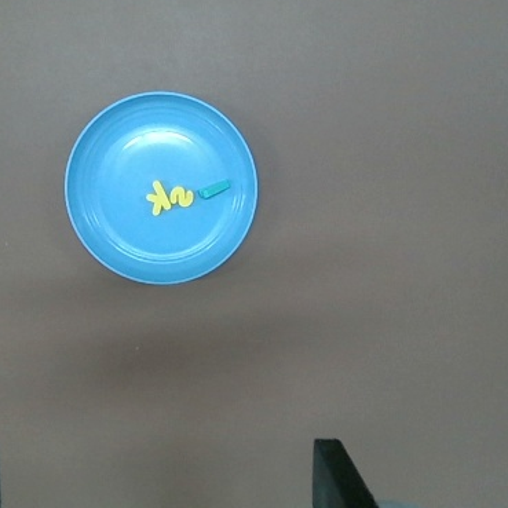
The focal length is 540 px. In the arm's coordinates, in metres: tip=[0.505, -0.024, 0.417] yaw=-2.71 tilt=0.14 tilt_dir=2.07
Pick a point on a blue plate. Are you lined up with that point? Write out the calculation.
Blue plate: at (161, 178)
Going straight down, the gripper lands at: (177, 219)
Gap right in the image: about -0.015 m
Gap up in the image: about 0.044 m
Image right, in the arm's axes = (cos(yaw), sin(yaw)) = (cos(-2.71), sin(-2.71)) = (-0.908, -0.418)
Image up, in the arm's axes = (-sin(yaw), cos(yaw)) = (0.418, -0.908)
Move = gap right * image right + gap up * image up = -0.015 * (-0.908, -0.418) + 0.044 * (0.418, -0.908) = (0.032, -0.034) m
Target = tip + move = (0.505, -0.024) + (0.032, -0.034) = (0.537, -0.058) m
Distance to move = sqrt(0.032^2 + (-0.034)^2) = 0.047 m
Lined up (within 0.02 m)? 0.047 >= 0.02, so no
